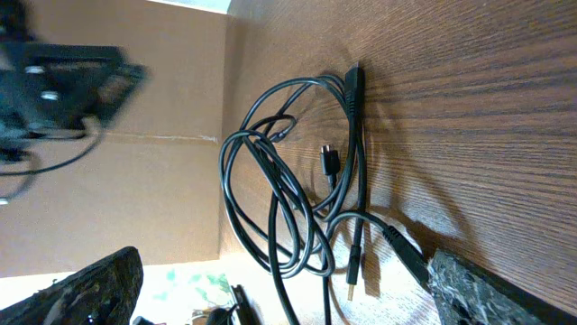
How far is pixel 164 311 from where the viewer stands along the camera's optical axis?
8.351 ft

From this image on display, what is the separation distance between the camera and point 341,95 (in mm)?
251

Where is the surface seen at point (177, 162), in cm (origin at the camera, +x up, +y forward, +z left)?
(-0.2, 92.7, 34.5)

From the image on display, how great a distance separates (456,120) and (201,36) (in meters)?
0.943

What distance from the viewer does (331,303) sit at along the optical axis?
0.271 m

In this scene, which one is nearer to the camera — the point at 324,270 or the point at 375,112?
the point at 375,112

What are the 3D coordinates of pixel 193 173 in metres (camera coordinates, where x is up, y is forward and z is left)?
(-0.040, 0.948, 0.300)

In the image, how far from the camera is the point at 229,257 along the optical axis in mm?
796

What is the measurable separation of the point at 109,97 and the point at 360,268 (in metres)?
0.290

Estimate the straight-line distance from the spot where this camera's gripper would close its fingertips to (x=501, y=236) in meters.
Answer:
0.102

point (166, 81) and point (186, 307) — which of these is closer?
point (166, 81)

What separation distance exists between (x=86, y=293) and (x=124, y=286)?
0.054ft

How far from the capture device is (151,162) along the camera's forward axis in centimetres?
89.9

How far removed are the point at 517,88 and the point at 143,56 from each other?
3.169 ft

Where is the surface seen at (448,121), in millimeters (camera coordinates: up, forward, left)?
(21, 156, -87)

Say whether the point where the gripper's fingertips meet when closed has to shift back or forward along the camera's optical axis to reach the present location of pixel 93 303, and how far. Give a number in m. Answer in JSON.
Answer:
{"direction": "back", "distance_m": 0.022}

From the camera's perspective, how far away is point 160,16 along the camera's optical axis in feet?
2.930

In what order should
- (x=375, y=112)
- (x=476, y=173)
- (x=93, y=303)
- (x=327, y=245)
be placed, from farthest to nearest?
(x=327, y=245) → (x=375, y=112) → (x=476, y=173) → (x=93, y=303)

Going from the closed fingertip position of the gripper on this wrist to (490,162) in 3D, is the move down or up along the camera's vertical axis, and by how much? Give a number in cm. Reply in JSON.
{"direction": "up", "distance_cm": 3.4}

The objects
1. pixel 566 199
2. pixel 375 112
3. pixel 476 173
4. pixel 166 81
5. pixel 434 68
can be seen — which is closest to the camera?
pixel 566 199

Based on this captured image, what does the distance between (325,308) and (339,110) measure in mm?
183

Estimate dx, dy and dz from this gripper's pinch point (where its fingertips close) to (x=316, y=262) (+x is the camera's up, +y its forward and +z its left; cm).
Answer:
(-6.8, 20.2, -3.2)

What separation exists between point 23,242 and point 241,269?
636mm

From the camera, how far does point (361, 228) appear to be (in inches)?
8.88

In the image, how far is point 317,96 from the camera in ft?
1.006

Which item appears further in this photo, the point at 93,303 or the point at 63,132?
the point at 63,132

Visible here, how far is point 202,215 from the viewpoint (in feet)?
3.176
